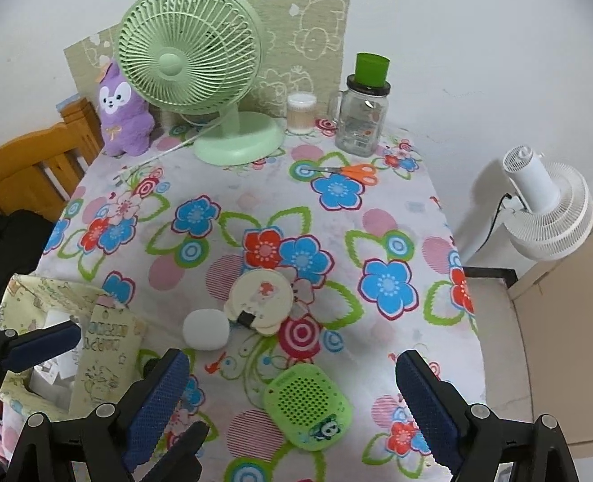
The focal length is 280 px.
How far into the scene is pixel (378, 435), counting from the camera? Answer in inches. Around 8.9 inches.
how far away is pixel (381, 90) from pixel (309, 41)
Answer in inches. roughly 7.3 inches
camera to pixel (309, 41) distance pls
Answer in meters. Somewhere near 0.431 meters.
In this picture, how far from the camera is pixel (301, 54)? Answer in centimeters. Close to 45.4 centimeters.
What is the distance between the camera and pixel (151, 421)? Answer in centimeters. Estimated at 6.5 centimeters.
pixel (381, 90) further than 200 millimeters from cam yes
